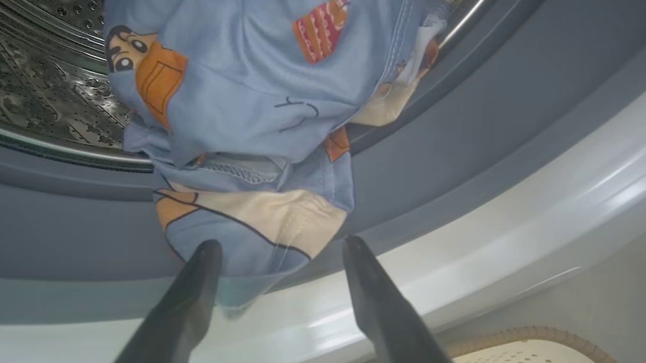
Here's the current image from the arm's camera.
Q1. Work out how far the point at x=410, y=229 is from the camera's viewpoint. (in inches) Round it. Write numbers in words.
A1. Six inches.

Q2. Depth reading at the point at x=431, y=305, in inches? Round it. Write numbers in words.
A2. Eight inches.

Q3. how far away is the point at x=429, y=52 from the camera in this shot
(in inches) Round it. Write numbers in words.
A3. Seven inches.

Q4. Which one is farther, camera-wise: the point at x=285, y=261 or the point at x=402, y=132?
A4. The point at x=402, y=132.

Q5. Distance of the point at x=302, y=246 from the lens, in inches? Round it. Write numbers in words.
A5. Five inches.

